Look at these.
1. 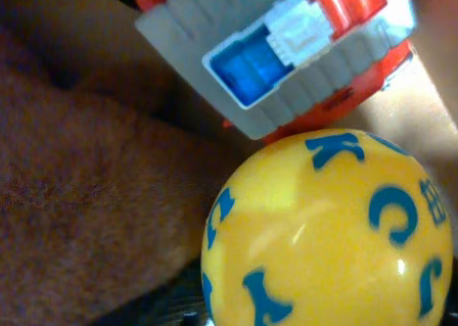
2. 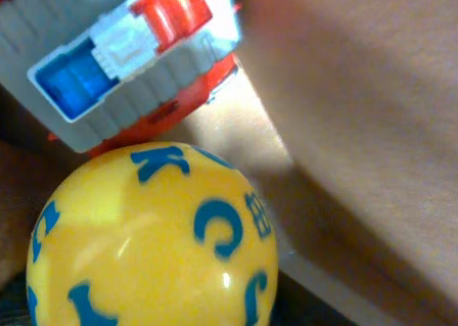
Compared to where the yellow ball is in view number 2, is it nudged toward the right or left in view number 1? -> right
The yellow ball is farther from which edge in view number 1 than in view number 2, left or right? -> left
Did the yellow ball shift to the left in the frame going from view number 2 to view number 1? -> no
